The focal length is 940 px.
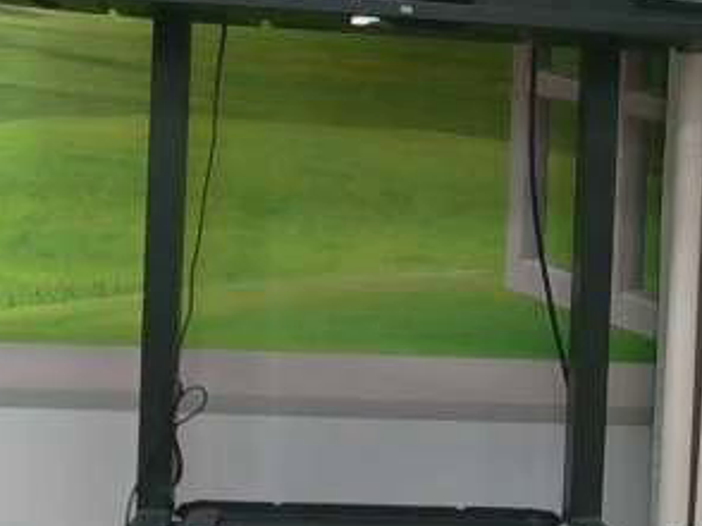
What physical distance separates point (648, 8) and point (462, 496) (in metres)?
0.646

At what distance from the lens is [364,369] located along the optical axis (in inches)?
48.60

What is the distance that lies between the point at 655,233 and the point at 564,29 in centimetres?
34.7

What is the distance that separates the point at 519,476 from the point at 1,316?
2.337ft

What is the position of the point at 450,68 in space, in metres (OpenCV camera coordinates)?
(0.132, -0.256, 1.255)

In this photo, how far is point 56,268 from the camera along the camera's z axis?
48.91 inches

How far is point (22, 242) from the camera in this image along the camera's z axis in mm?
1244

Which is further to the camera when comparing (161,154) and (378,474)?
(378,474)

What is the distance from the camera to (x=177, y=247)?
1110mm

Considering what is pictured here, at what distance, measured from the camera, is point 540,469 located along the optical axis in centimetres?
122.7

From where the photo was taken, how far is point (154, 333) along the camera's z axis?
110.0 centimetres

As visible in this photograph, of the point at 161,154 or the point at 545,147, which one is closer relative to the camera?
the point at 161,154

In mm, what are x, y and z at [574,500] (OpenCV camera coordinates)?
(273, 292, 1116)

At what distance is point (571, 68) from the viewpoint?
49.27 inches

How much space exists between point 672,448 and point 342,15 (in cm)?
63.1

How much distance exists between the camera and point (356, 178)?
4.092ft

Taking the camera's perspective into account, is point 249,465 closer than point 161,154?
No

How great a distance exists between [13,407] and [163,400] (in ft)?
0.861

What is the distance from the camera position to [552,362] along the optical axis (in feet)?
4.048

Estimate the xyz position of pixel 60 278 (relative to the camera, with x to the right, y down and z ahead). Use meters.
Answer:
(-0.376, 0.022, 1.242)

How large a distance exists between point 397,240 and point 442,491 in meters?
0.339
